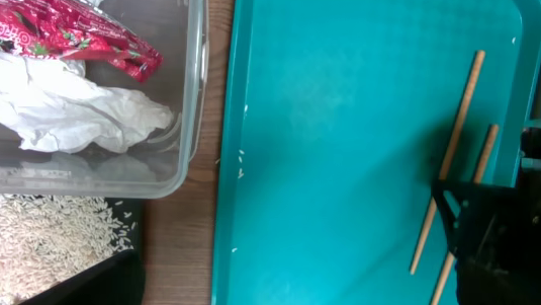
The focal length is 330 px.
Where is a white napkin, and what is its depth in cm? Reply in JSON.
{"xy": [69, 110], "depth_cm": 24.3}
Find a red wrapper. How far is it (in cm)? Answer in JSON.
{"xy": [69, 34], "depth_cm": 21.7}
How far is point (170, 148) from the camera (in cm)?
29.0
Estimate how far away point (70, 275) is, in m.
0.293
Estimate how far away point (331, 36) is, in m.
0.304
